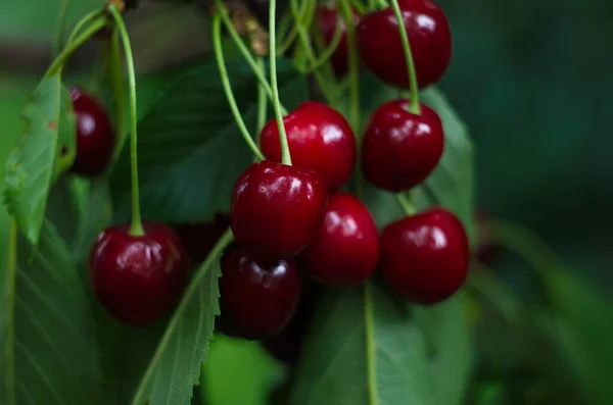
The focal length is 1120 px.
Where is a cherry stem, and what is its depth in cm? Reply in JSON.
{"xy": [229, 86], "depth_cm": 26.3}
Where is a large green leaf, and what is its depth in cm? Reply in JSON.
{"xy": [195, 144], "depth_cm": 27.5}
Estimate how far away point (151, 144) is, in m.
0.269
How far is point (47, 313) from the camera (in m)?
0.296
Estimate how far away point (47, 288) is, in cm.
29.6
